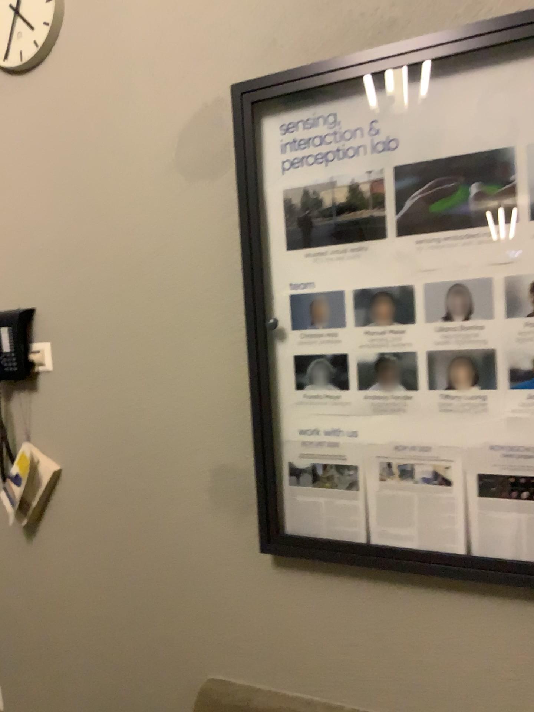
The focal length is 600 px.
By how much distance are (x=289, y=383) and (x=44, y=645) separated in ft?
4.05

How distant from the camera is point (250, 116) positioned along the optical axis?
1.43 m

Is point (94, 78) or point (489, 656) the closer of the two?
point (489, 656)

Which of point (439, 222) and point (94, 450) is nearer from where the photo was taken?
point (439, 222)

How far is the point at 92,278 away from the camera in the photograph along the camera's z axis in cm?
171

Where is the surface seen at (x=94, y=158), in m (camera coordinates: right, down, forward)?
(-0.48, -0.53, 1.67)

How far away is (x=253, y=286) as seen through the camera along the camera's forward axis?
1.47 m

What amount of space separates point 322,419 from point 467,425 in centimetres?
33

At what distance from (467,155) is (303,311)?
486mm

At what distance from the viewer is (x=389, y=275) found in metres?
1.32

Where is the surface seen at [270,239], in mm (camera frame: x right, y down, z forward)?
(10, -263, 1440)

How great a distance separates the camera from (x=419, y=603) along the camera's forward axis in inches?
53.2

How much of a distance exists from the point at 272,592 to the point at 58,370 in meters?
0.89

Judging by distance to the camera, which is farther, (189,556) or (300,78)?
(189,556)

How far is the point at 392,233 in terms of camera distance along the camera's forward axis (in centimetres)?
131

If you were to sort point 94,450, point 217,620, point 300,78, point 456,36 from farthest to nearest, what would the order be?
point 94,450, point 217,620, point 300,78, point 456,36

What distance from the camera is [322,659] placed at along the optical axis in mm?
1470

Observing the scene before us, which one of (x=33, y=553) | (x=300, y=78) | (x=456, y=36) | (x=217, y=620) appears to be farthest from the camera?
(x=33, y=553)

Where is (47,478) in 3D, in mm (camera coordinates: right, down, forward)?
(-672, 400, 1834)

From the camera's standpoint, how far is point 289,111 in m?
1.40

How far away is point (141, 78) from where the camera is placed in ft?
5.18

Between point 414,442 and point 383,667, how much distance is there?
0.55 metres

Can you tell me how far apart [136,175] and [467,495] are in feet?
3.78
